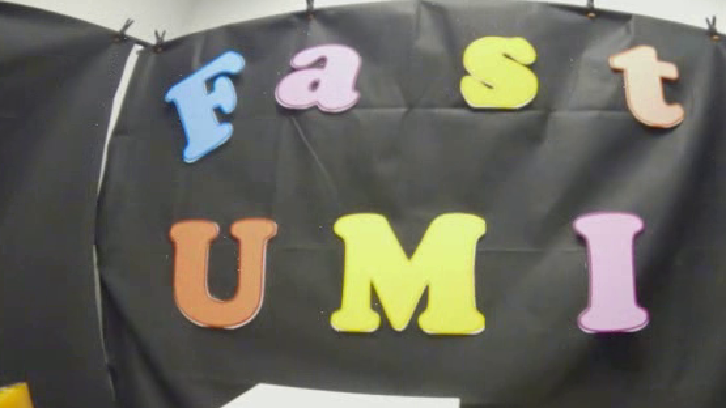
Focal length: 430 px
> What's the distance to the spot at (130, 212) from the camera position?
Looks like 39.0 in.
> Is the separation between the spot at (454, 157) and the camera under 59 in? Yes or no?
yes
> please estimate depth for the spot at (221, 365)
Close to 37.3 in.
> Determine the distance from the spot at (454, 157) to the spot at (221, 365).
Roughly 32.2 in in a straight line.
> If you stretched a string from the spot at (598, 173) straight to the spot at (283, 302), how long would it be?
32.8 in or so.
> So how far away from us is the spot at (598, 173) in this picture?
34.6 in from the camera.
